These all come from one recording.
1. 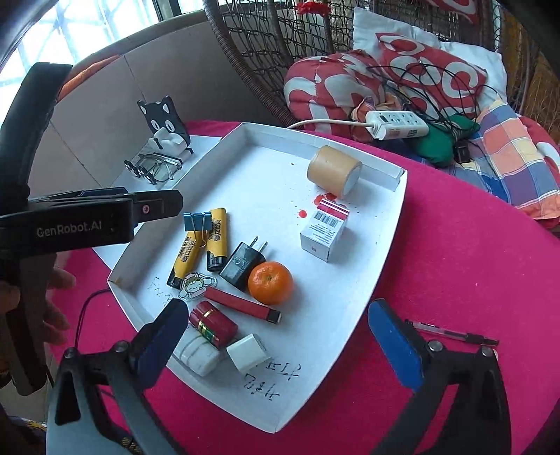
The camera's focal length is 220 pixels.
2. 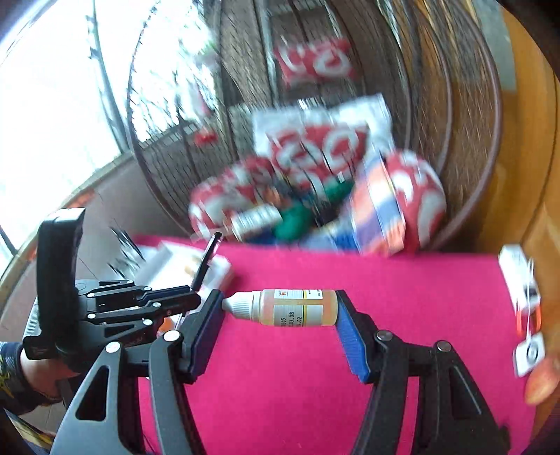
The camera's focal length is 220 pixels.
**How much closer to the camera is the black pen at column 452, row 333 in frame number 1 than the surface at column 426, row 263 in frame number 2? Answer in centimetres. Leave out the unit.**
20.7

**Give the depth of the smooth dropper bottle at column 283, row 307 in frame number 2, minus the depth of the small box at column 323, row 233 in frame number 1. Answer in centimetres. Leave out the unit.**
-9.6

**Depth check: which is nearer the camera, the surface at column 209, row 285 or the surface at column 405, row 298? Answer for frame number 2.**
surface at column 405, row 298

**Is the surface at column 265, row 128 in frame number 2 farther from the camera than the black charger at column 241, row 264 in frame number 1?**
yes

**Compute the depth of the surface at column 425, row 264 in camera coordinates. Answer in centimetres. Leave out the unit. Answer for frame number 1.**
19.7

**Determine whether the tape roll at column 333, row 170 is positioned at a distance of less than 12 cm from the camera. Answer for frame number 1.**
no

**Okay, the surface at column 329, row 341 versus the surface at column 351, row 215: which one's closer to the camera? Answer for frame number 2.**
surface at column 329, row 341

